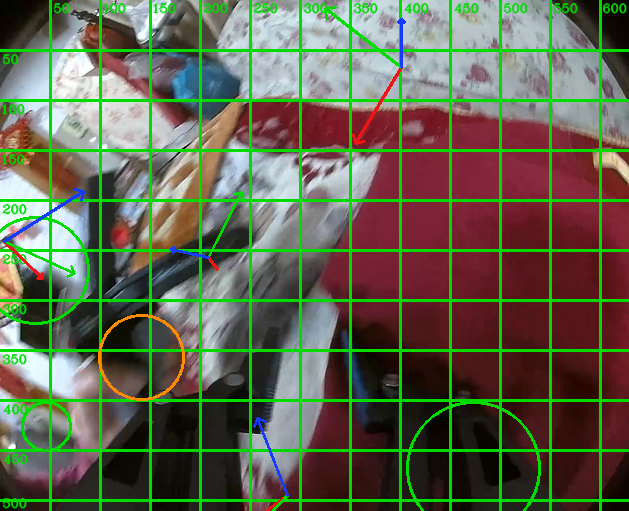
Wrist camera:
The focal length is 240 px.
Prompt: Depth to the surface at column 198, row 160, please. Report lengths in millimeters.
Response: 366 millimetres

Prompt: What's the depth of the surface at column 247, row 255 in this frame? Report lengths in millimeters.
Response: 292 millimetres

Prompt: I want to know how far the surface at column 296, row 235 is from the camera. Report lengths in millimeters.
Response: 241 millimetres

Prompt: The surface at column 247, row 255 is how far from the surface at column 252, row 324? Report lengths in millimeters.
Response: 125 millimetres

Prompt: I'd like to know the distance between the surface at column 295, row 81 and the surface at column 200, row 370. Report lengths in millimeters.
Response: 511 millimetres

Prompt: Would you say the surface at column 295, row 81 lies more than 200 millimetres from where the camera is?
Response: Yes

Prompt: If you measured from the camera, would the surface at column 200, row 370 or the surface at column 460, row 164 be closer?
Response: The surface at column 460, row 164

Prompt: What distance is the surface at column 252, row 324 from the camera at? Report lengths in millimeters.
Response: 188 millimetres

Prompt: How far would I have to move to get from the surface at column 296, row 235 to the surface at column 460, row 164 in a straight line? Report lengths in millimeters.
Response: 165 millimetres

